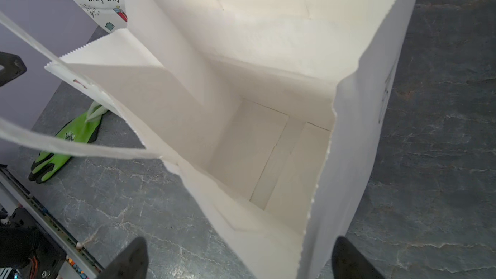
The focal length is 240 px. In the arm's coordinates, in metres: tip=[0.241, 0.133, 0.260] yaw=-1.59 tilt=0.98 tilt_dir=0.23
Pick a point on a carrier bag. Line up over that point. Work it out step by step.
Carrier bag: pixel (263, 36)
Spot straight below the gripper: (307, 250)
Offset right in the image ≈ 0.003 m
Offset up in the image ≈ 0.154 m
Image right, in the arm's axes = (cos(yaw), sin(yaw)) = (cos(-1.59), sin(-1.59)) = (-0.019, -1.000)
Image up, in the arm's axes = (-sin(yaw), cos(yaw)) = (1.000, -0.019)
Move = offset right * image right + offset up * image up = 0.003 * (-0.019, -1.000) + 0.154 * (1.000, -0.019) = (0.154, -0.006) m
New position = tip + move = (0.241, 0.133) + (0.154, -0.006) = (0.395, 0.127) m
Distance to move = sqrt(0.154^2 + (-0.006)^2) = 0.154 m
Lined up to begin with (within 0.02 m)? 0.154 >= 0.02, so no
